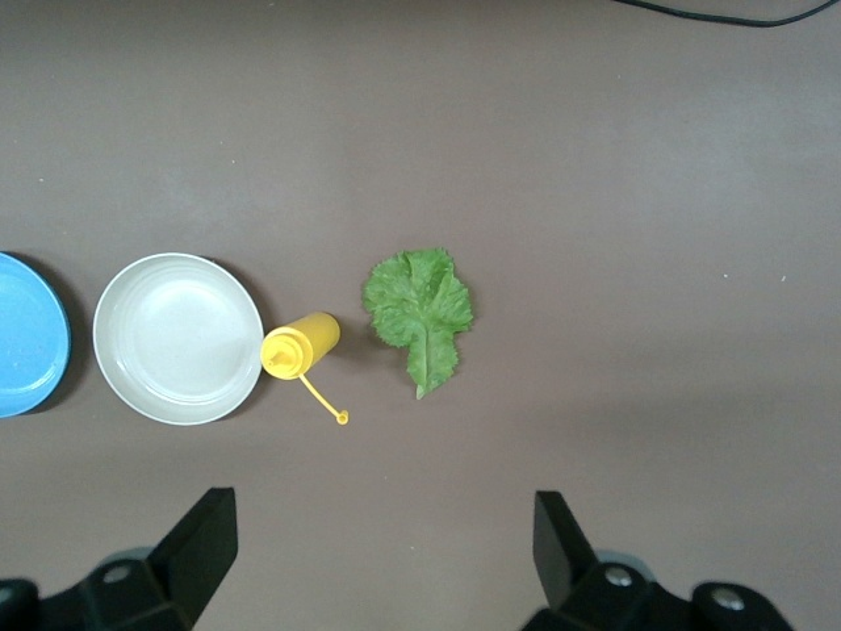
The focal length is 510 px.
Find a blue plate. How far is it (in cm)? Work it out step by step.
Pixel: (33, 321)
Edge pixels: (34, 272), (34, 406)
Span in pixels = 406 − 272 = 134 px
Actual span ≈ 15.8 cm
Distance = focal length × actual span ÷ span in pixels = 510 × 15.8 ÷ 134 = 60.1 cm
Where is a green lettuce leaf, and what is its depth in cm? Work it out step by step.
Pixel: (415, 301)
Edge pixels: (391, 257), (455, 364)
Span in pixels = √((455 − 391)² + (364 − 257)²) = 125 px
Actual span ≈ 14.1 cm
Distance = focal length × actual span ÷ span in pixels = 510 × 14.1 ÷ 125 = 57.5 cm
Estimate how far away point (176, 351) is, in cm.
59.6
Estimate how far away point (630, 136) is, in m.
0.553
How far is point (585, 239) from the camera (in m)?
0.570
